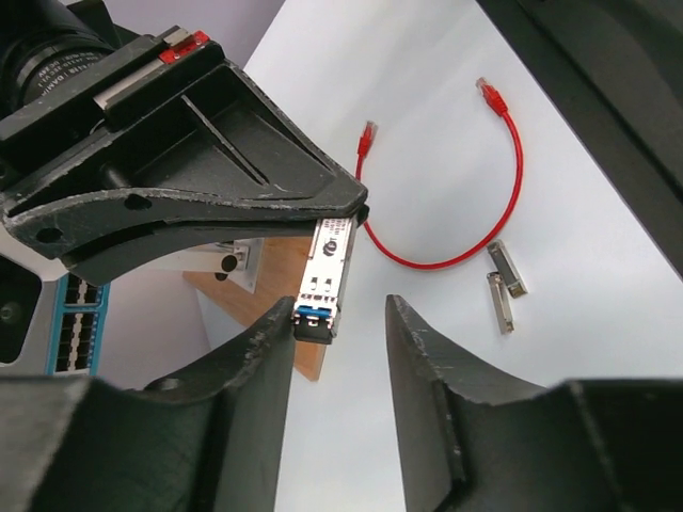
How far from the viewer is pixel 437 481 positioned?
0.073 metres

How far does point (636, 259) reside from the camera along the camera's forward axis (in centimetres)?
32.6

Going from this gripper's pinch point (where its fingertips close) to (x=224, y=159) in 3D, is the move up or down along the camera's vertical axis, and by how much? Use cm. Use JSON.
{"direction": "up", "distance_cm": 5.7}

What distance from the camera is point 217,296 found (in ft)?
2.528

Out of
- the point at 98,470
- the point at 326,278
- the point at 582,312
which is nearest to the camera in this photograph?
the point at 98,470

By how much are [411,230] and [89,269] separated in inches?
14.12

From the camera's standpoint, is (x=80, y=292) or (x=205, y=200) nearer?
(x=205, y=200)

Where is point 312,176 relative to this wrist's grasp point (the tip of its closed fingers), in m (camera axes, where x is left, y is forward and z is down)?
(0.011, 0.006, -0.049)

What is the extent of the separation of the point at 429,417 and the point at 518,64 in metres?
0.415

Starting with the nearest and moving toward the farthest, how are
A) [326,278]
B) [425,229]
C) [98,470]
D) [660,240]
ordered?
[98,470], [326,278], [660,240], [425,229]

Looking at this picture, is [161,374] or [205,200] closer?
[205,200]

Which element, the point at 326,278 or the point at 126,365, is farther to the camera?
the point at 126,365

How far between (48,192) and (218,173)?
58mm

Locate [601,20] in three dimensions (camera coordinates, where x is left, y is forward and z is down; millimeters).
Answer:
(-213, 344, -199)

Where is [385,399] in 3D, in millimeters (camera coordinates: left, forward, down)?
(-48, 495, 167)

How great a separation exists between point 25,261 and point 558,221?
0.379m

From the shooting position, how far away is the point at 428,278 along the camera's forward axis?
0.460 metres

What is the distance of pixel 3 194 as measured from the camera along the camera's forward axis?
14.1 cm

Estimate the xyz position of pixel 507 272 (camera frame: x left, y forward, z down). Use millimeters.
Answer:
(-154, 394, 13)

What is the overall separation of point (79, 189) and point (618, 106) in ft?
1.248

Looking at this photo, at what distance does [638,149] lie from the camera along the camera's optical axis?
32.6cm

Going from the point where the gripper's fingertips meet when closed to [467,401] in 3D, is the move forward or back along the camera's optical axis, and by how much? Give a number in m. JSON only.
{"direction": "back", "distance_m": 0.092}

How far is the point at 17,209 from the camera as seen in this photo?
0.139 m

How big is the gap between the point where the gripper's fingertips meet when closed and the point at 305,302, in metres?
0.017

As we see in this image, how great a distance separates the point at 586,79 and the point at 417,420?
379mm

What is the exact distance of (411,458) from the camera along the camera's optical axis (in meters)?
0.097

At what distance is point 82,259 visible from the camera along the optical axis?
163 mm
